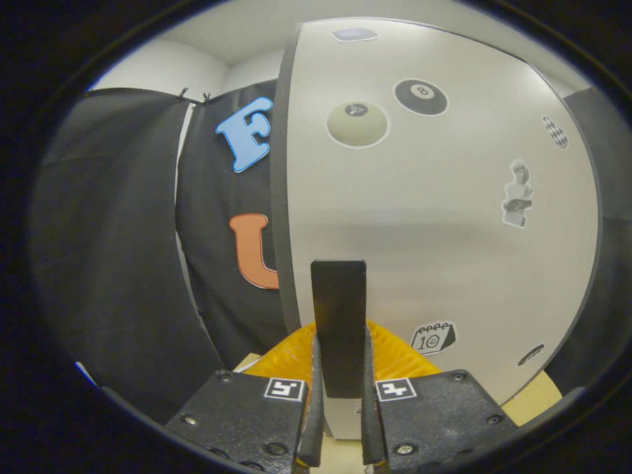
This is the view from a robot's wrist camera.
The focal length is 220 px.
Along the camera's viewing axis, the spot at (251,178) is 0.832 m out.
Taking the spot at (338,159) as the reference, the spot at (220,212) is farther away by 0.705 m.
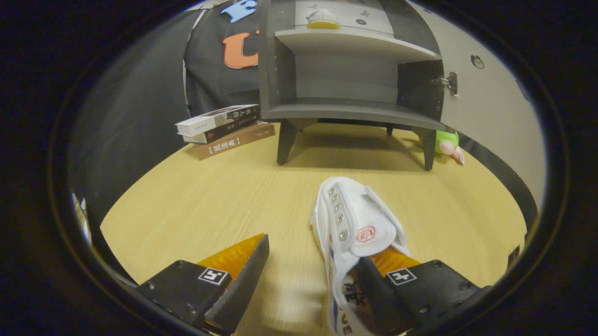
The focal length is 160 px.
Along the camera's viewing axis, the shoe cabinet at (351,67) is 0.411 m out.
